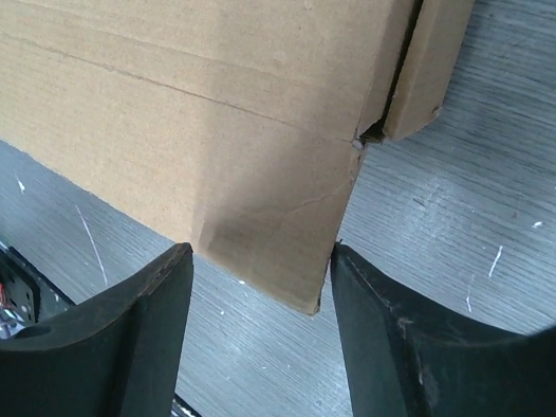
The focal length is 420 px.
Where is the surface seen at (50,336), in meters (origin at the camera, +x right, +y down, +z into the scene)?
(-0.038, 0.021, 0.068)

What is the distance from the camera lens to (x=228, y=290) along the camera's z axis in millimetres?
296

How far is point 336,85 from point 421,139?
0.092 meters

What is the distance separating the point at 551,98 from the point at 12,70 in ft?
0.793

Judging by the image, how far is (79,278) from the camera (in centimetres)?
41.2

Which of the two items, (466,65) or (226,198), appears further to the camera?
(466,65)

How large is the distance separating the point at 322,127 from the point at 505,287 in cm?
13.2

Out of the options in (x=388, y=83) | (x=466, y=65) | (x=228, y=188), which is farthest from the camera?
(x=466, y=65)

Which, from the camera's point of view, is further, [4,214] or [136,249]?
[4,214]

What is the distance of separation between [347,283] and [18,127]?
0.617 ft

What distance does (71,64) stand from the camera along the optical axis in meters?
0.173

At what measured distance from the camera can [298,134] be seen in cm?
12.4

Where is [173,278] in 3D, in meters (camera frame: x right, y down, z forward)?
(-0.029, 0.020, 0.117)

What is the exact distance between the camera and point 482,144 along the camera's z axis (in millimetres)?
179

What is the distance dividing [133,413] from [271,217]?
2.75 inches

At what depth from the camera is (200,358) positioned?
0.342 meters

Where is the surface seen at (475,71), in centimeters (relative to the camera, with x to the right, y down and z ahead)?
(8.1, -5.6, 17.1)

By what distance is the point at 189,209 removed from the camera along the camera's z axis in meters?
0.153

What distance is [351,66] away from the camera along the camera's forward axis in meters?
0.111

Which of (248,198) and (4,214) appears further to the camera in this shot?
(4,214)

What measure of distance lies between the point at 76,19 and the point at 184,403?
335mm

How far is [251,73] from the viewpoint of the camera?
127mm

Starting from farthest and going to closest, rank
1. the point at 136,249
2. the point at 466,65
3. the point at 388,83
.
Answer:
the point at 136,249 → the point at 466,65 → the point at 388,83
